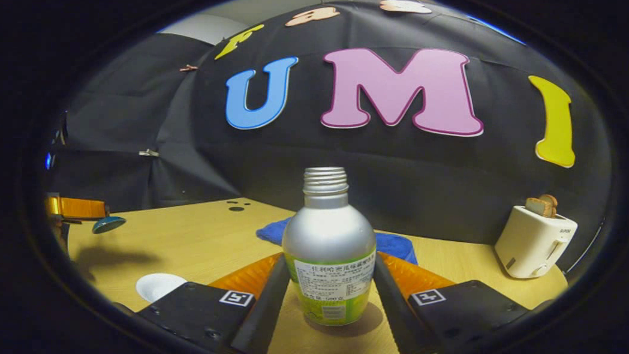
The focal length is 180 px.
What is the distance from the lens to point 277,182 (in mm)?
603

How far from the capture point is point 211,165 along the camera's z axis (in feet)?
2.144

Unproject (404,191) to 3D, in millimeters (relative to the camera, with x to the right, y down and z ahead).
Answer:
(226, 36, 418)

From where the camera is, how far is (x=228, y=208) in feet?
1.928

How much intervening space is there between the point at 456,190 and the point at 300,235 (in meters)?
0.431

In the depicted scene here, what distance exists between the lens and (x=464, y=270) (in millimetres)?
214

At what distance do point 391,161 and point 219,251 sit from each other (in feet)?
1.518

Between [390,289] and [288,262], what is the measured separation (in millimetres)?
72

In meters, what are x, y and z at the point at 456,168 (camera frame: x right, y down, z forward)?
(0.340, -0.036, 0.335)

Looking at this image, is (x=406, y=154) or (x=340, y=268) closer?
(x=340, y=268)

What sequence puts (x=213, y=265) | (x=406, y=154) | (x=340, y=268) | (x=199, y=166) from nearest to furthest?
(x=340, y=268) → (x=213, y=265) → (x=406, y=154) → (x=199, y=166)

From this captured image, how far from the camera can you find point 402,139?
388 mm

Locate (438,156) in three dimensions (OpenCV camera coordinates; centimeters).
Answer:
(29.3, -6.4, 35.5)

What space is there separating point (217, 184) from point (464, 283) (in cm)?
80.6

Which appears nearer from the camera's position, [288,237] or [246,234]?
[288,237]

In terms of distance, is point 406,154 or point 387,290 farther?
point 406,154

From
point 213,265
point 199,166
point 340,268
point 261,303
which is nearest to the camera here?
point 261,303

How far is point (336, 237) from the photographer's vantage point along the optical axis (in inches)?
4.00

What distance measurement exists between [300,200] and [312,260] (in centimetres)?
48.2

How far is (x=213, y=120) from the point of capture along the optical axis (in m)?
0.585

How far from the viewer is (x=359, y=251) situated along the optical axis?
10.1cm

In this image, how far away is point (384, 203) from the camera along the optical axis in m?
0.448

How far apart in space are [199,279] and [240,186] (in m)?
0.516
